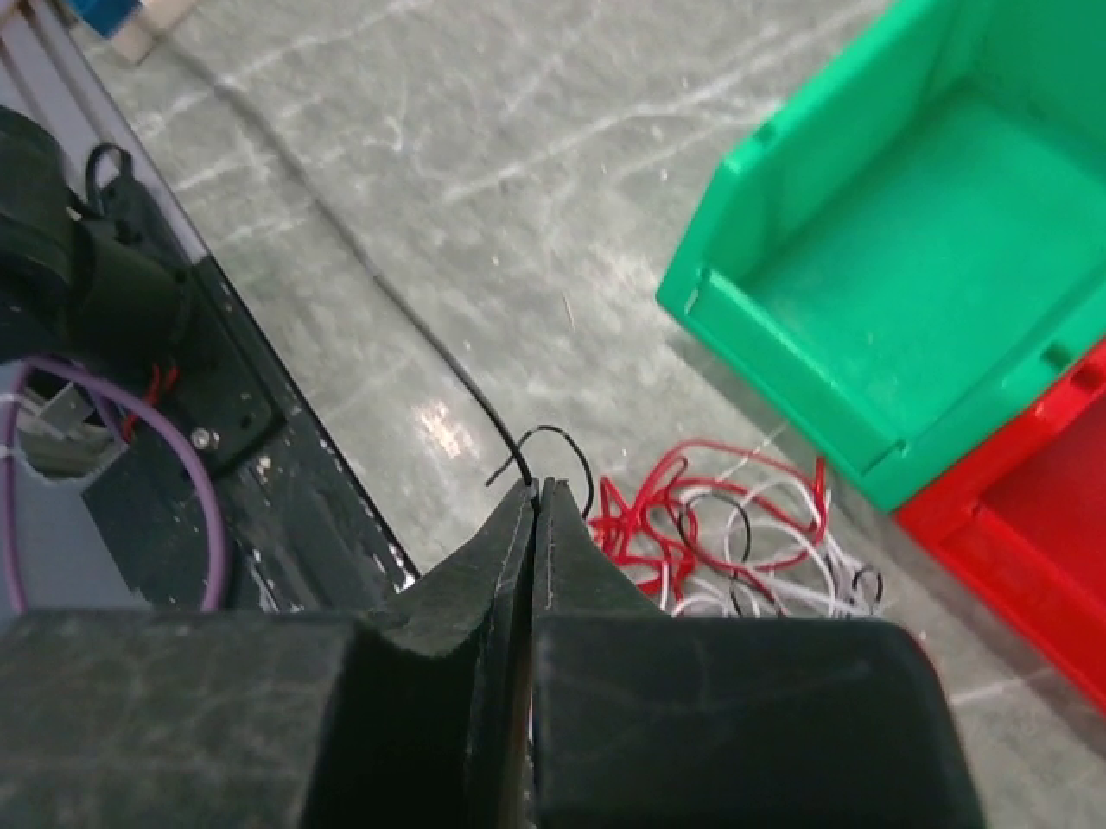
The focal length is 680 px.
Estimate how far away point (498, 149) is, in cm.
34.6
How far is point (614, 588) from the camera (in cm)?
8.6
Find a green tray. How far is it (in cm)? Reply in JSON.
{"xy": [892, 258], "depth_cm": 28.3}
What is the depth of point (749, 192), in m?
0.237
